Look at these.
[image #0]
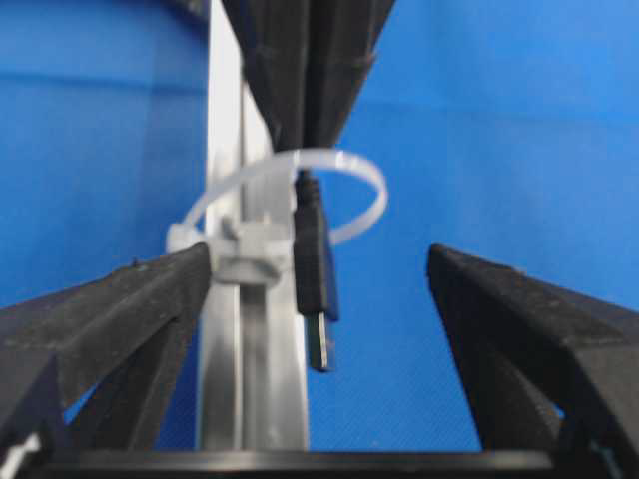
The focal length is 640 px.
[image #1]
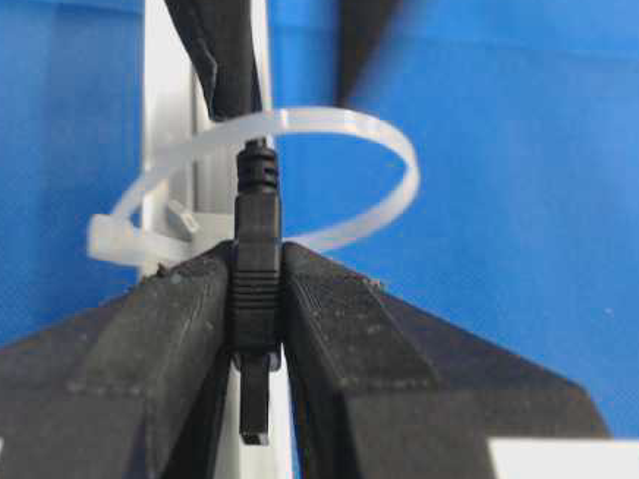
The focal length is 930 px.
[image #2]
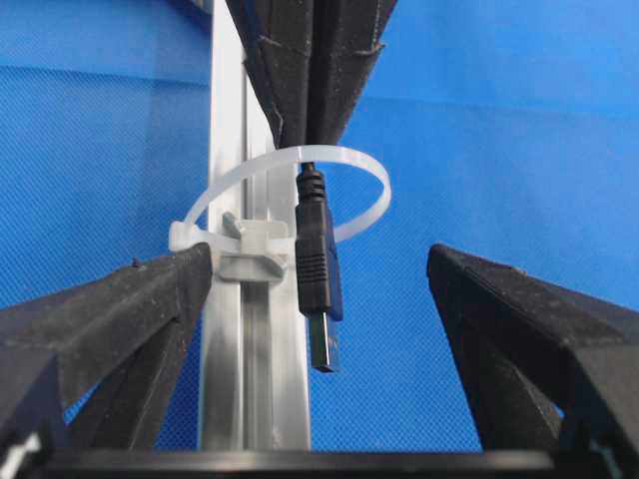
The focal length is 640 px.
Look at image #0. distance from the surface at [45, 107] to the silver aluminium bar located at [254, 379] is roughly 0.137m
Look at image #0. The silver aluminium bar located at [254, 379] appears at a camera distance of 0.181m.
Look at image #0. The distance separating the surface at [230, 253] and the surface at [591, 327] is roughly 0.113m.
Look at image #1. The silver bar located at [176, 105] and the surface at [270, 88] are 0.038m apart.
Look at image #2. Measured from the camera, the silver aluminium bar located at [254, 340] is 0.185m away.
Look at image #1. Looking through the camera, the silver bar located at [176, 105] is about 0.211m away.
